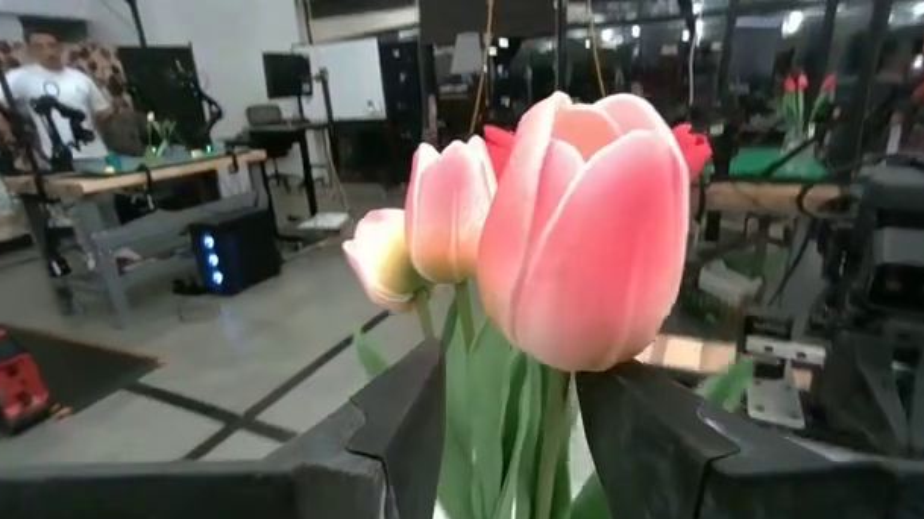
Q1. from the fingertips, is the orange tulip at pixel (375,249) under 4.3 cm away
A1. No.

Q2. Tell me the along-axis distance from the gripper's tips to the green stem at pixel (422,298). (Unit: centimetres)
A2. 8.0 cm.

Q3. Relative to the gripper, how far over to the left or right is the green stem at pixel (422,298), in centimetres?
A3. Left by 2.7 cm.

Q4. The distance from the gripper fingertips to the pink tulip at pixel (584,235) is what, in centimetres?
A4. 4.2 cm.

